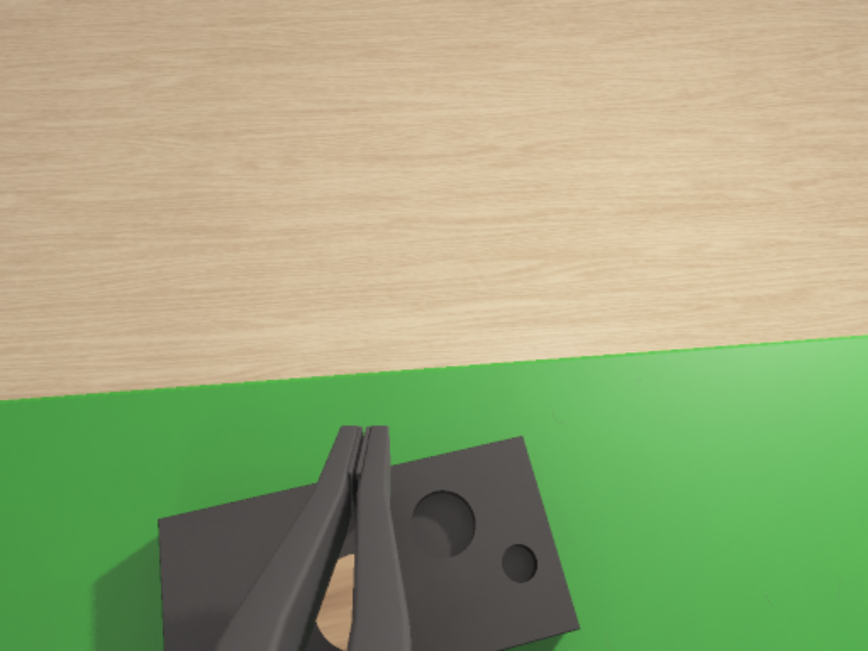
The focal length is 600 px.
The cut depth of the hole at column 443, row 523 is 0.6 cm.
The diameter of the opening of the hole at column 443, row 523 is 2.0 cm.
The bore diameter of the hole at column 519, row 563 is 1.1 cm.
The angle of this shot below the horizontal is 66 deg.
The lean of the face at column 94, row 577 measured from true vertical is 90 deg.
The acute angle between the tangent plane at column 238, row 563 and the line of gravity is 90 deg.
